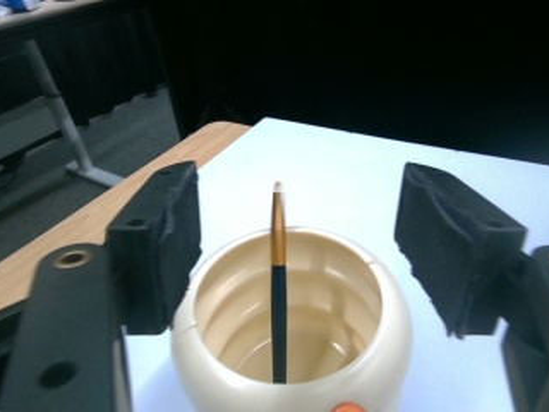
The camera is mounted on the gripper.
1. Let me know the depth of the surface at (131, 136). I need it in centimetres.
202.6 centimetres
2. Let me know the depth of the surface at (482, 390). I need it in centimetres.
21.6 centimetres
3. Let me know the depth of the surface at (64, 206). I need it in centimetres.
155.2 centimetres
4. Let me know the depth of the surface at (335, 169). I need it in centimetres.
41.6 centimetres
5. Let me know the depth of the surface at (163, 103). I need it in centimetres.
236.9 centimetres
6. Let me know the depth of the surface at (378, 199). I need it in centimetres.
36.6 centimetres
